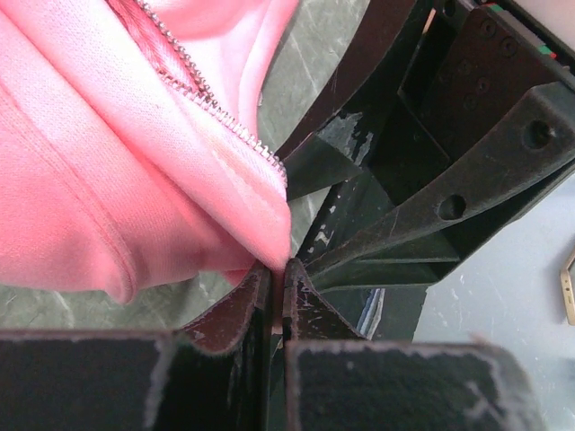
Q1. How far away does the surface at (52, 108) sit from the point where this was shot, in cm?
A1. 9.5 centimetres

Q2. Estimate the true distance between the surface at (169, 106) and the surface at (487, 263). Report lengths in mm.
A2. 355 millimetres

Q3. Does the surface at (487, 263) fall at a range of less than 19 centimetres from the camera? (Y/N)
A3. N

